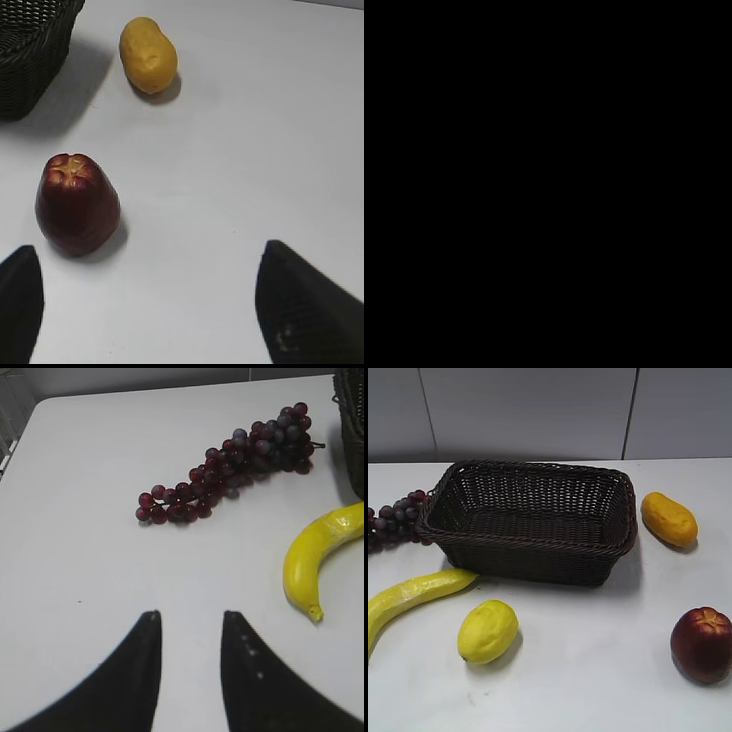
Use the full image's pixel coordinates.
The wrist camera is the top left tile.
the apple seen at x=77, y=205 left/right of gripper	Left.
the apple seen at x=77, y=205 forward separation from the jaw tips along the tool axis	193 millimeters.
